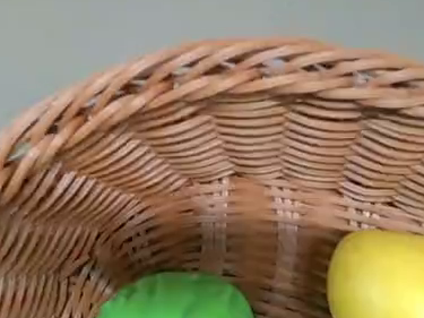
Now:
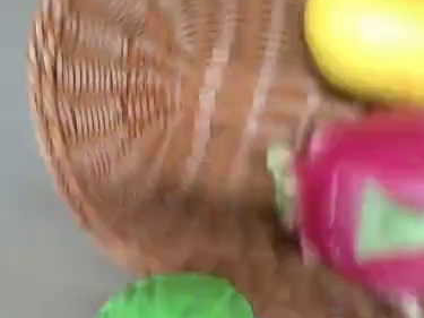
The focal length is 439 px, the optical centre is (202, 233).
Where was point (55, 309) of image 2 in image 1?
out of view
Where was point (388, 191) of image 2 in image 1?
out of view
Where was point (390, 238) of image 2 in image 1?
out of view
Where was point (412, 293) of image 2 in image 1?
out of view
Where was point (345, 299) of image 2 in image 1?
out of view
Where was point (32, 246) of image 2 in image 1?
out of view
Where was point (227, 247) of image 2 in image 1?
out of view
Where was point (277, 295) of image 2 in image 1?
out of view
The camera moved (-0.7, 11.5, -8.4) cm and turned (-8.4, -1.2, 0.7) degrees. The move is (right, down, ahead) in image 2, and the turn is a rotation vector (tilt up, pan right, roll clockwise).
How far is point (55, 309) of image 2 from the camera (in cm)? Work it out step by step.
Match in image 1: out of view, so can't triangulate
Estimated depth ≈ 32.8 cm
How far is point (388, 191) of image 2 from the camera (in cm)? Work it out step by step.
Match in image 1: out of view, so can't triangulate
Estimated depth ≈ 18.7 cm
